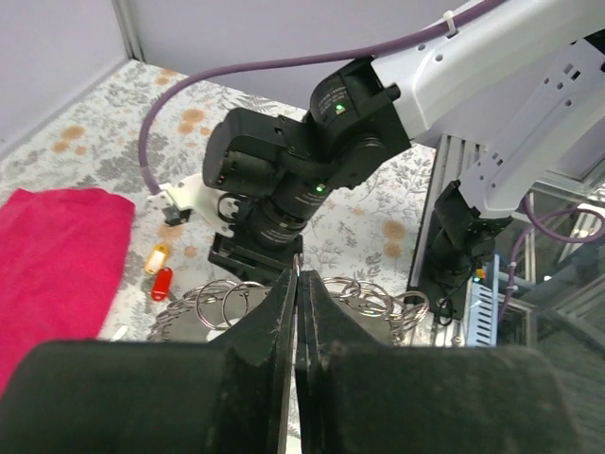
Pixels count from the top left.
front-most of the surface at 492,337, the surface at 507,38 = The surface at 507,38
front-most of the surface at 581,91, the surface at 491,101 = The surface at 581,91
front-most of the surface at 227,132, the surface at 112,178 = The surface at 227,132
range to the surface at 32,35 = 63.8 cm
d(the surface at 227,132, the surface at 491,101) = 60.2 cm
